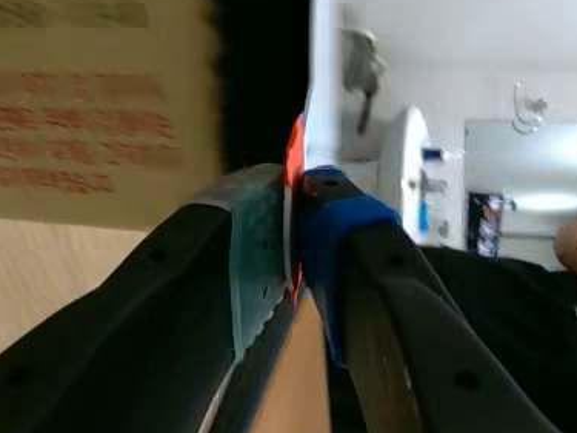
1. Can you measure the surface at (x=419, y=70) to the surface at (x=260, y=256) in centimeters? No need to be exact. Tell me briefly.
Approximately 252 cm.
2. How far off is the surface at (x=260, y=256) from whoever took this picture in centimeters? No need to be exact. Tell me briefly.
It's 11 cm away.
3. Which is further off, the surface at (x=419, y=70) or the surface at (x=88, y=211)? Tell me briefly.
Looks like the surface at (x=419, y=70).
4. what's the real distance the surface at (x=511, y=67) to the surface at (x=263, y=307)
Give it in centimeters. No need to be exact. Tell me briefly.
About 247 cm.
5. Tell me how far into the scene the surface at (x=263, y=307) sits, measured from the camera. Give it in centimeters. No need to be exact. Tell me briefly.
About 12 cm.
